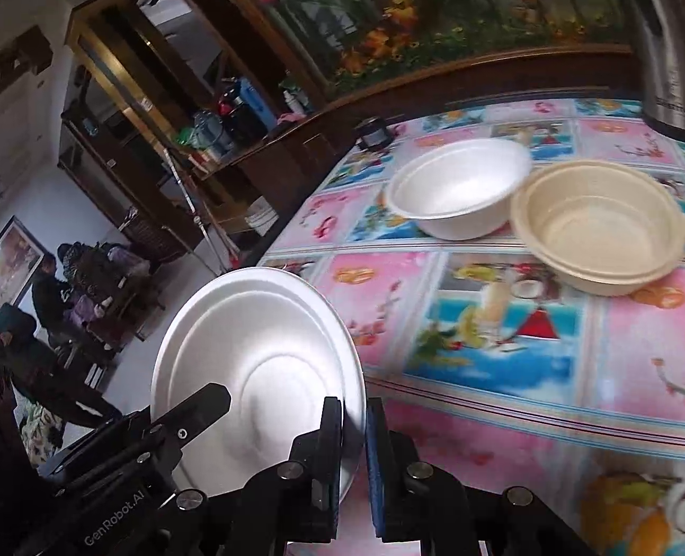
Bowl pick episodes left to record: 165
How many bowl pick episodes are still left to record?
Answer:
There are 165 episodes left to record.
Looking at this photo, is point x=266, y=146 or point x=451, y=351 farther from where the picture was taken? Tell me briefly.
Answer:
I'd go with point x=266, y=146.
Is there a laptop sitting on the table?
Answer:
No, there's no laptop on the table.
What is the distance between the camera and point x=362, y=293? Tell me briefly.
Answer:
It's roughly 0.32 m from the lens.
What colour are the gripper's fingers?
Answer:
The gripper's fingers are black.
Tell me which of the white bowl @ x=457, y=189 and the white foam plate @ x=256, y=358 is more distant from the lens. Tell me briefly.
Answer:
My answer is the white bowl.
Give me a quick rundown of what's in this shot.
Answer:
A black gripper holds a white bowl beside a table with a colourful patterned tablecloth and two more bowls, with people in the background of the room.
